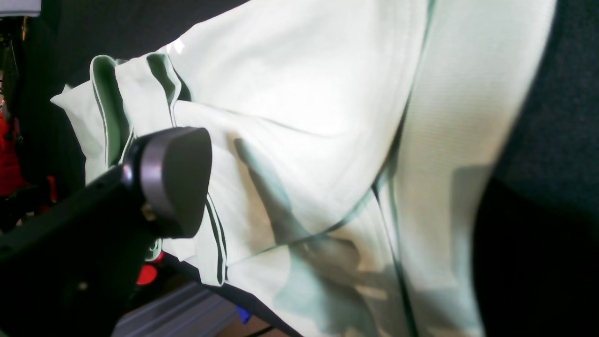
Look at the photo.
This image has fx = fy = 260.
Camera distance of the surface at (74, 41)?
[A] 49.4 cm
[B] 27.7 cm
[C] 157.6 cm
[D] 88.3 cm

B

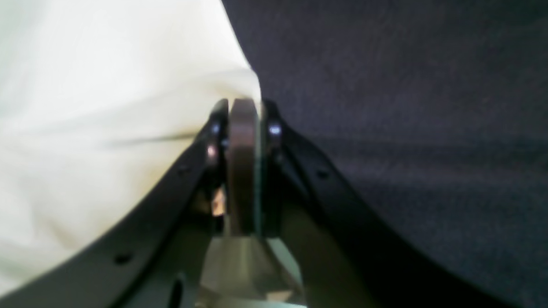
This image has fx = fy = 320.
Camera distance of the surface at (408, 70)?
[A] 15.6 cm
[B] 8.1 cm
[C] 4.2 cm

A

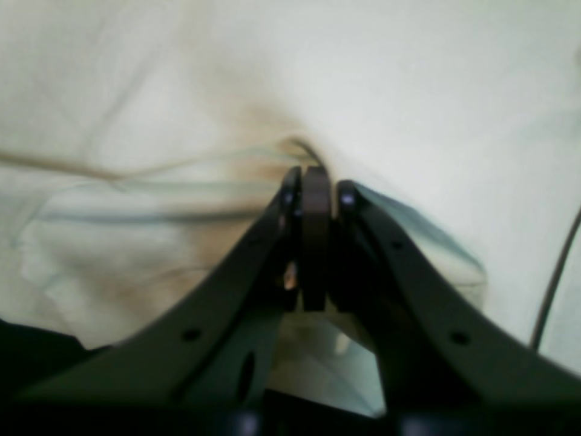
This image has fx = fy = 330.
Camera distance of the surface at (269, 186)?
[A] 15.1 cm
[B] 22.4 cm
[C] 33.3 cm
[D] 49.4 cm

A

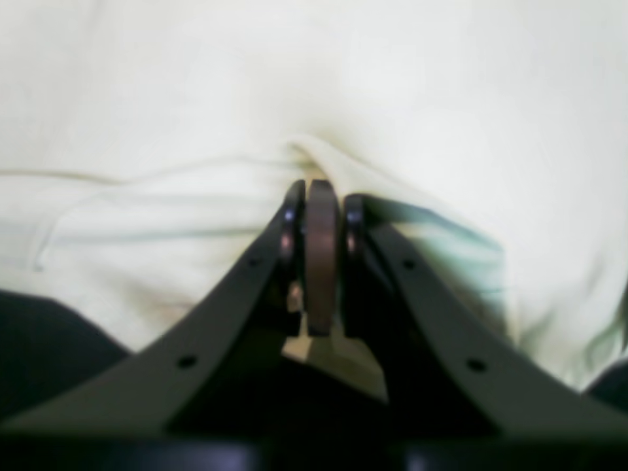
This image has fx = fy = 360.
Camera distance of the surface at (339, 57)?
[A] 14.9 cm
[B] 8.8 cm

A

